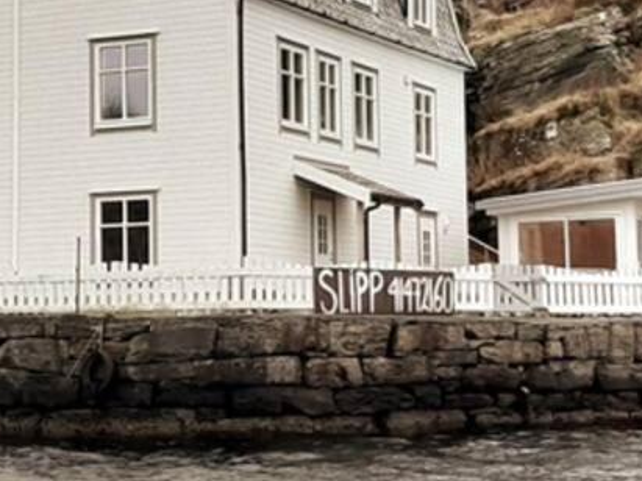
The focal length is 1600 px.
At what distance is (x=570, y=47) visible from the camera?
147 feet

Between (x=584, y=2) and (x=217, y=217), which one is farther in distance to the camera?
(x=584, y=2)

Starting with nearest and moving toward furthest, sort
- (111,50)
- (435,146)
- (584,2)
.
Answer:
(111,50)
(435,146)
(584,2)

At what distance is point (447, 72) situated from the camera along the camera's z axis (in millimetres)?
38179

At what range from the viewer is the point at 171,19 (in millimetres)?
28660

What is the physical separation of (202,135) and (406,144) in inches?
325

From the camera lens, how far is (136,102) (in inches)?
1134

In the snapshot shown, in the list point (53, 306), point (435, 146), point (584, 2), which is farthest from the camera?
point (584, 2)

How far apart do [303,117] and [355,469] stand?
12.6 m

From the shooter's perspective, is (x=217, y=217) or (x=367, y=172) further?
(x=367, y=172)

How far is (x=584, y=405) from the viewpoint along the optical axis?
84.7 ft

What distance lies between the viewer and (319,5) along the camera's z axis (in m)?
31.4

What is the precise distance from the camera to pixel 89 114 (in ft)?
94.7

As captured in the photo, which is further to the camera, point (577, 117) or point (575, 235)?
point (577, 117)

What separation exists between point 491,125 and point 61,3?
1667cm

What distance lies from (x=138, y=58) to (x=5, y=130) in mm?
2881

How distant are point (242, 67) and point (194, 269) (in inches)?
207

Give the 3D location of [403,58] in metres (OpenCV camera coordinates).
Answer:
(1.83, -4.05, 35.72)

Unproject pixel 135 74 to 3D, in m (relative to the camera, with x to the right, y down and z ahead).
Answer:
(-3.38, -3.03, 28.89)

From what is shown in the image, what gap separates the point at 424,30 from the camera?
122 ft

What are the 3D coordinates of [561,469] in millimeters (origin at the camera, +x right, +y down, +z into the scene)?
(2830, 2703, 19398)

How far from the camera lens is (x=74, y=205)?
94.4 feet

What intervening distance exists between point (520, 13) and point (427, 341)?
88.5ft
